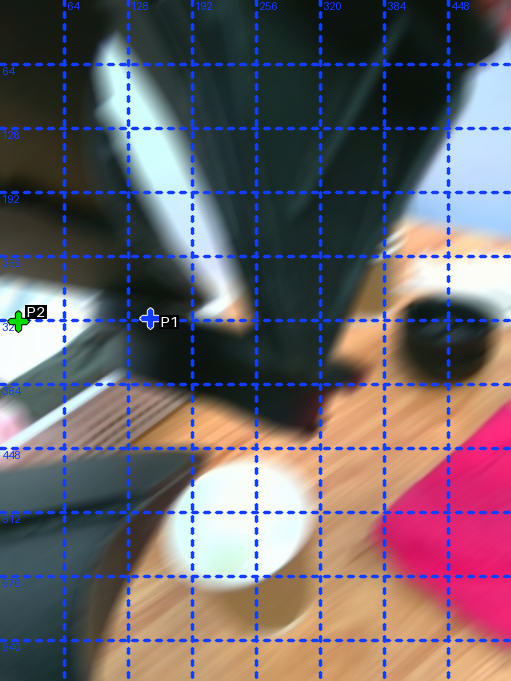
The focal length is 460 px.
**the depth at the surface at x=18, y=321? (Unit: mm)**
438 millimeters

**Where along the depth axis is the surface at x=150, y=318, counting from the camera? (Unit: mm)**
119 millimeters

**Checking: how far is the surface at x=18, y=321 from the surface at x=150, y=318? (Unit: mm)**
376 millimeters

